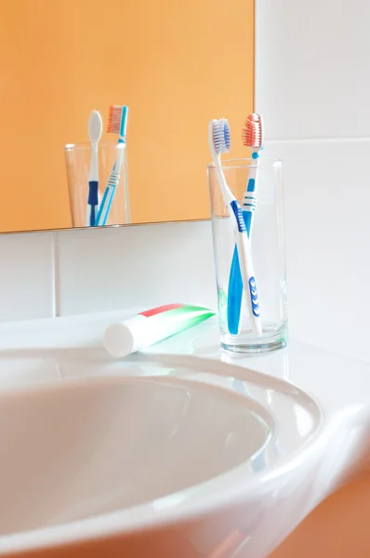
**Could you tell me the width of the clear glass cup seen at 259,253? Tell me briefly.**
roughly 2.3 in

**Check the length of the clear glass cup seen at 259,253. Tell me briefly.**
It comes to about 6.3 in.

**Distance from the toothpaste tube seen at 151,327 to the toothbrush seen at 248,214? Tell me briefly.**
About 4.9 in.

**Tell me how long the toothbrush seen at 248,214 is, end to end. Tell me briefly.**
My estimate is 7.2 in.

